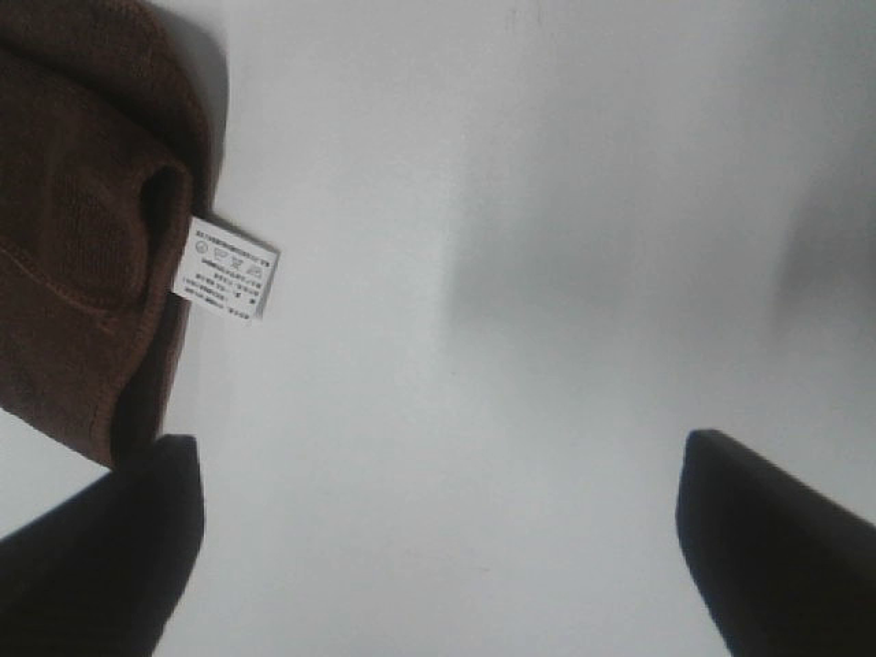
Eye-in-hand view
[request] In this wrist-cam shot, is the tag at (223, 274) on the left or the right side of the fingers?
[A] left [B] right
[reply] A
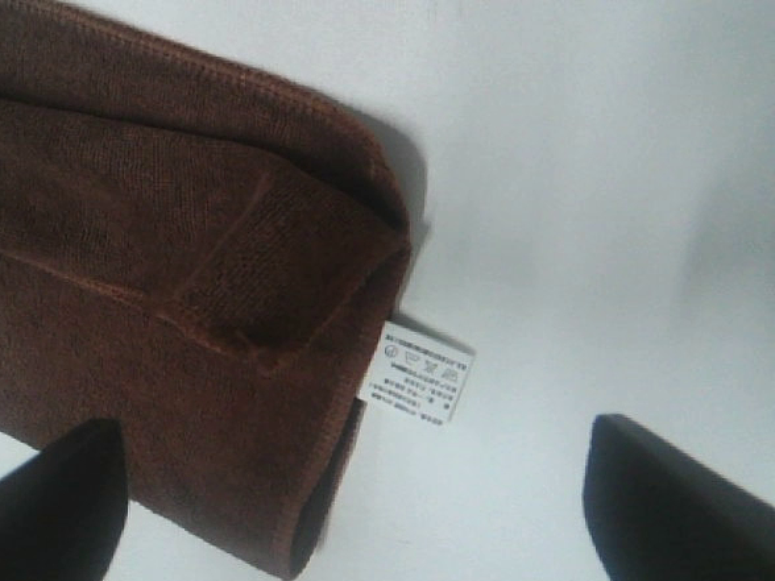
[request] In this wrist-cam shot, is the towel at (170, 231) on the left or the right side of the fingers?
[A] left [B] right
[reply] A
